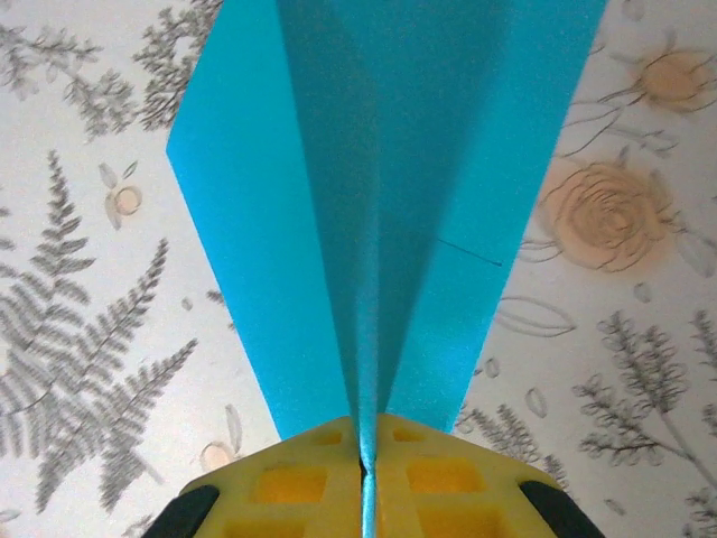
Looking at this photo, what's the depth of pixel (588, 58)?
4.4in.

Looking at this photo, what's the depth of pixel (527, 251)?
4.3in.

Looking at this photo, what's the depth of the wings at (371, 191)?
4.4in.

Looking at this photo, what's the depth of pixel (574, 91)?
4.3in.

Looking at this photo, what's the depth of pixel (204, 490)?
2.4in.

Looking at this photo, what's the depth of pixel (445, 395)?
4.2in.

